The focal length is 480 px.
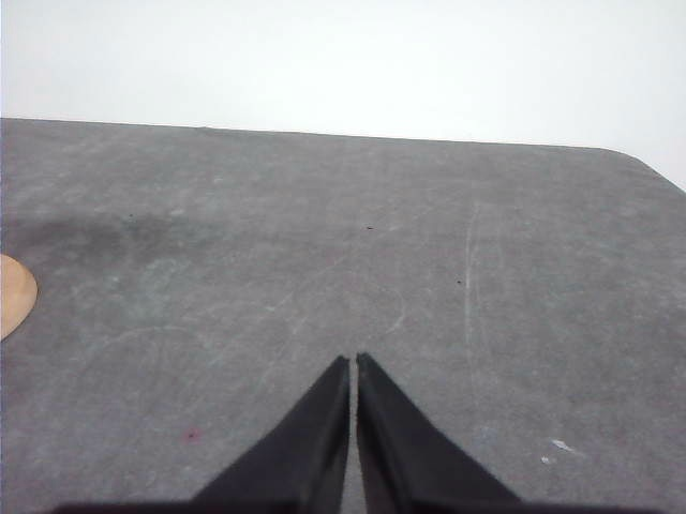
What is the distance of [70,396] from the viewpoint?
0.269m

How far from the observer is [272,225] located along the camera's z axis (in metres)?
0.458

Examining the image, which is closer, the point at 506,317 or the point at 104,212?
the point at 506,317

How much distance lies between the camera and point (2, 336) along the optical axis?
0.998 ft

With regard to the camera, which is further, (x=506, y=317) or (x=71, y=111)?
(x=71, y=111)

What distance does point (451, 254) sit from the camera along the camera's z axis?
1.392 ft

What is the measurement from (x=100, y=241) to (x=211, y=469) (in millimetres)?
261

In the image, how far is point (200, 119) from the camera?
27.75 inches

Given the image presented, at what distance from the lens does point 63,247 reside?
1.330 feet

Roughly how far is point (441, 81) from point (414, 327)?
44.6 centimetres

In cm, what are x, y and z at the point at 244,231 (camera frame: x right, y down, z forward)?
(-9.8, -2.2, 44.3)

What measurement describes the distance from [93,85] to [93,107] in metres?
0.032

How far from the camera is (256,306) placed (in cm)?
34.7

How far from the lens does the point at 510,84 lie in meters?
0.666

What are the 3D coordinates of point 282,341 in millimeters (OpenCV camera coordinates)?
(-46, 56, 317)

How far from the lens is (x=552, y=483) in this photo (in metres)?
0.238

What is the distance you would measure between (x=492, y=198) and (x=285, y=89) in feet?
1.094

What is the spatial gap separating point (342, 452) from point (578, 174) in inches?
23.72

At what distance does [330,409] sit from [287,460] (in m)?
0.019

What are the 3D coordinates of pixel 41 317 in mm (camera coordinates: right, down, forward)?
(-208, 42, 326)

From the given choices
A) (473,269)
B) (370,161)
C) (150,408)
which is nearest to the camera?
(150,408)

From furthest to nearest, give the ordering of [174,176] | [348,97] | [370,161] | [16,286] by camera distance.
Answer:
[348,97] → [370,161] → [174,176] → [16,286]
